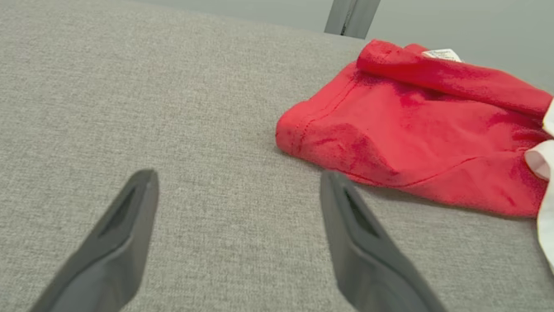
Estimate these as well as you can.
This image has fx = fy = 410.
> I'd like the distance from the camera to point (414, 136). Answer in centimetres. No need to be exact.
27 cm
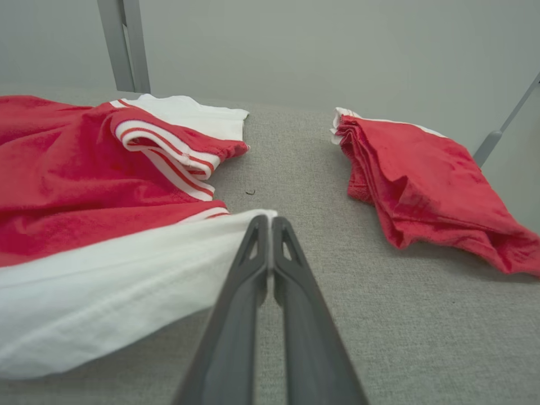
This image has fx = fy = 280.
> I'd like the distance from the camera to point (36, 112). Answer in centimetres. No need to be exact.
23 cm
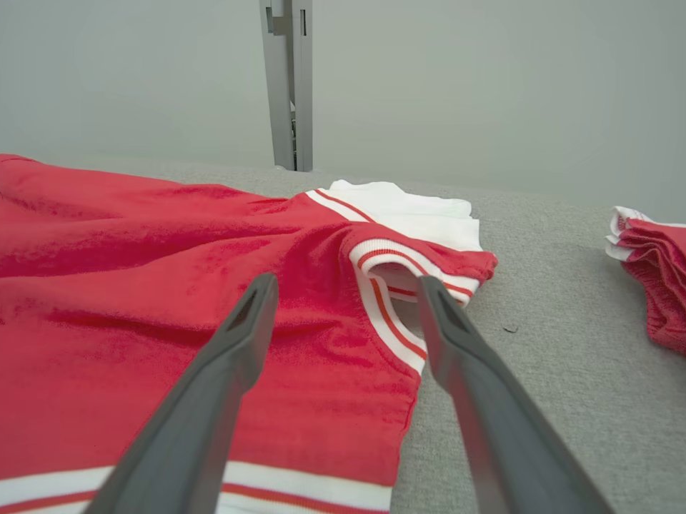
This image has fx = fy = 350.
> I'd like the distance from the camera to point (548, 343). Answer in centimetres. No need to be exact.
20 cm
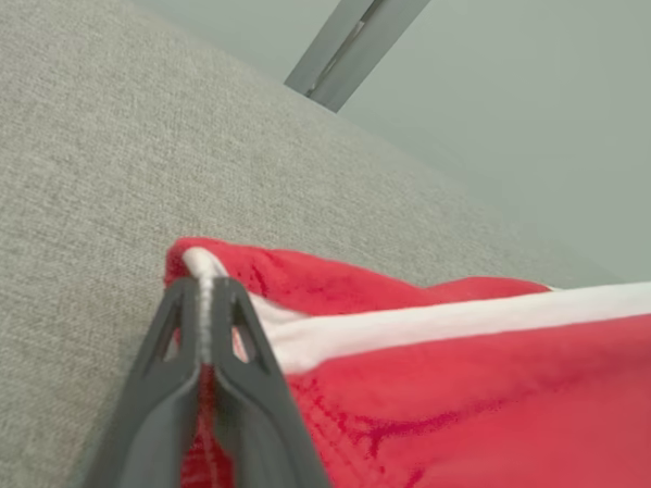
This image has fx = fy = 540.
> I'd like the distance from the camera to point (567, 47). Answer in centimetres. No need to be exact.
66 cm
